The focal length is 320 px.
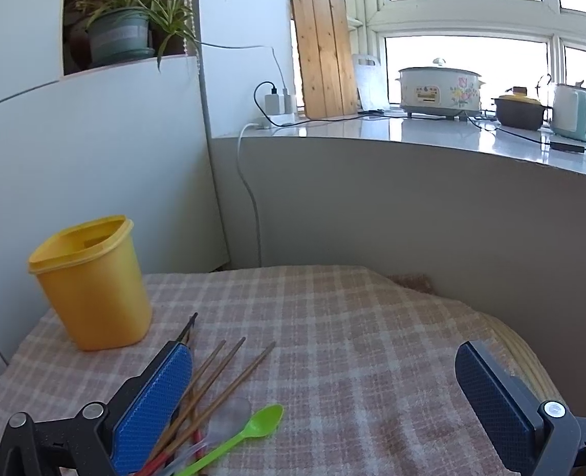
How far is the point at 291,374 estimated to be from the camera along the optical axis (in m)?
0.296

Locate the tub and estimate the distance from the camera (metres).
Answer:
[92, 285], 0.300 metres

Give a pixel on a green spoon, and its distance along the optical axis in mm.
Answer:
[264, 422], 241 mm

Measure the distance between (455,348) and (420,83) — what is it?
74.1 cm

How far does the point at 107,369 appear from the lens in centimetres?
31.0

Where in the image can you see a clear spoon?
[228, 410]

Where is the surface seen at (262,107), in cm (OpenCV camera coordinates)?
(-8.2, -33.0, 75.2)

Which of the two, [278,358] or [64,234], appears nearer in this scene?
[278,358]

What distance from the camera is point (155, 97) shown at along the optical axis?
56.1 cm

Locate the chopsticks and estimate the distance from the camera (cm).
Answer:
[208,387], 28.0 cm

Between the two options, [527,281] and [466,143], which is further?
[466,143]

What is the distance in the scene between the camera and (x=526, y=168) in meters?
0.287

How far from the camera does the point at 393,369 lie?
0.902ft

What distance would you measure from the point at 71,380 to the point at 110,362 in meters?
0.063

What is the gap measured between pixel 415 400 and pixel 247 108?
70.9cm

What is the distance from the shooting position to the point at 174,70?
0.571 meters

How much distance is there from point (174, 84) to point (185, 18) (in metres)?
0.203

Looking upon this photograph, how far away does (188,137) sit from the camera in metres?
0.645

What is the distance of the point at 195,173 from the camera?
684 millimetres

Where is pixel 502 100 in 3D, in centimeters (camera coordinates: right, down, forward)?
(57.6, -39.9, 68.0)

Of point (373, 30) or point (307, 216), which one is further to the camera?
point (373, 30)
